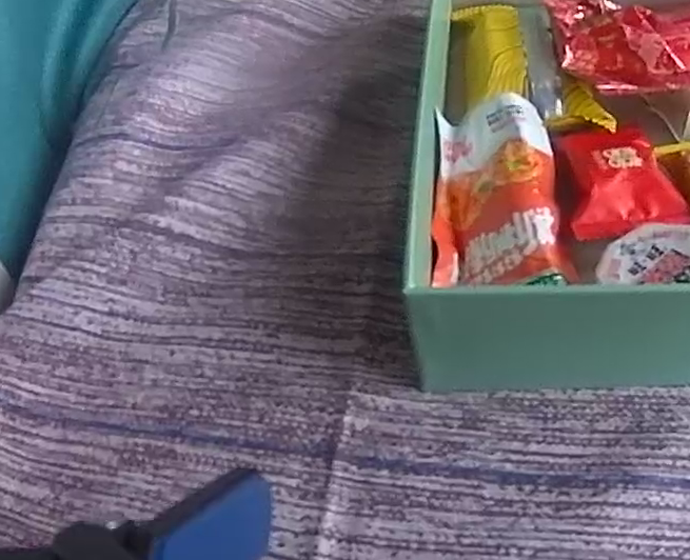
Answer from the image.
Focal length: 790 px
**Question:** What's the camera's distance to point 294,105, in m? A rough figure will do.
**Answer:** 0.36 m or so.

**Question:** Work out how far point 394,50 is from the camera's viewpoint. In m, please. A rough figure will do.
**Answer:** The camera is 0.39 m from point 394,50.

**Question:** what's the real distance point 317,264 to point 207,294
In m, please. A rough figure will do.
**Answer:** Roughly 0.05 m.

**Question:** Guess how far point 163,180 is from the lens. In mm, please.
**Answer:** Estimated at 349 mm.

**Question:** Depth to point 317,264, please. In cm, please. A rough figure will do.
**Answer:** 31 cm, roughly.

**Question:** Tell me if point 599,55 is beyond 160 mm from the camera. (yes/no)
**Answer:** yes

